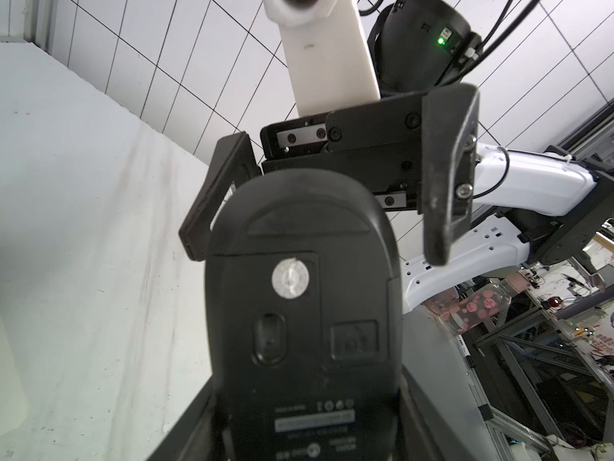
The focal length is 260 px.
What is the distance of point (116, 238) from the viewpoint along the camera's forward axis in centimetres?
32.9

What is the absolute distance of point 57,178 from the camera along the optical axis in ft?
1.059

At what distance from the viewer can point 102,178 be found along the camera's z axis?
1.205 feet

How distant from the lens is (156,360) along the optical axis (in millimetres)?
277

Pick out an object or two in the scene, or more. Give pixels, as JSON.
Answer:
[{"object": "mouse", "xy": [301, 319]}]

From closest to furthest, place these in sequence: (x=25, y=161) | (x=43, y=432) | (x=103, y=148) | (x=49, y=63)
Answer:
(x=43, y=432) → (x=25, y=161) → (x=103, y=148) → (x=49, y=63)

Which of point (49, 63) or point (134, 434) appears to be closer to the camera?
point (134, 434)

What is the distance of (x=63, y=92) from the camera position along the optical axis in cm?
42.7

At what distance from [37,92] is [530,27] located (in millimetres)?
867

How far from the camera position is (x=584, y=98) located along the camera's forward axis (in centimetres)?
56.4

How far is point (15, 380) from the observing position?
20.0cm

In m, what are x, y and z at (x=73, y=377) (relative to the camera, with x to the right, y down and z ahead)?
(-0.214, 0.126, 0.225)

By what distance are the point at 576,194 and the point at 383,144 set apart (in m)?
0.318

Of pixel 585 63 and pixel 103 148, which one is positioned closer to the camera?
pixel 103 148

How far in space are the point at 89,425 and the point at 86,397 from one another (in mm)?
22

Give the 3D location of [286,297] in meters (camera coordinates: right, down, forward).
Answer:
(-0.005, 0.016, 0.064)

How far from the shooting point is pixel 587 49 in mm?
525

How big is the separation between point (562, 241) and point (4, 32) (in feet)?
3.008
